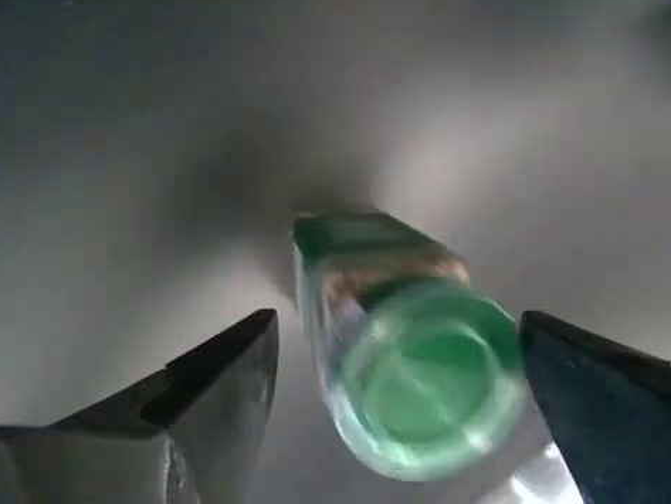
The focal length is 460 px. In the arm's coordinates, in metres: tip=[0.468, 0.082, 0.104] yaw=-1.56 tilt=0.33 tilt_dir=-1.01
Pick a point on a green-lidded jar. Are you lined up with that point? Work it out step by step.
Green-lidded jar: pixel (407, 365)
Where the gripper would land: (406, 329)
Error right in the image ≈ -0.005 m
Error up in the image ≈ -0.003 m
Image right, in the arm's axes = (cos(yaw), sin(yaw)) = (cos(-1.56), sin(-1.56)) = (0.011, -1.000)
Image up, in the arm's axes = (-sin(yaw), cos(yaw)) = (1.000, 0.011)
Move = error right · image right + error up · image up = -0.005 · (0.011, -1.000) + (-0.003) · (1.000, 0.011) = (-0.003, 0.005) m
New position = tip + move = (0.468, 0.082) + (-0.003, 0.005) = (0.465, 0.087) m
Distance to move = √((-0.003)² + 0.005²) = 0.006 m
Lined up (within 0.02 m)? 0.006 < 0.02, so yes
